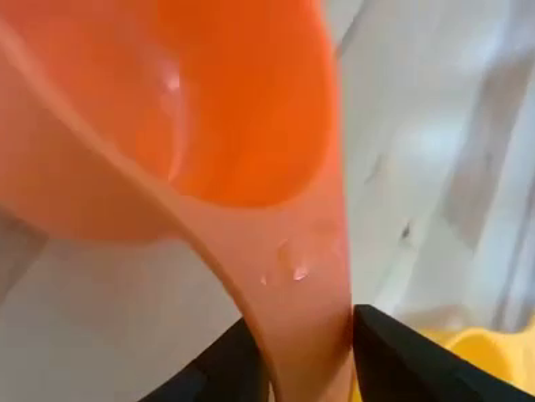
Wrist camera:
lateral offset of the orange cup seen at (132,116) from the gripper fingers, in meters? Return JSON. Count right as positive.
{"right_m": -0.050}
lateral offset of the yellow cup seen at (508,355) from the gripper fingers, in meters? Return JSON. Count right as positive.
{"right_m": 0.091}
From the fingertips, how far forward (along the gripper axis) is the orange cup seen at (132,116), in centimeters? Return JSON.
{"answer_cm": 3.7}
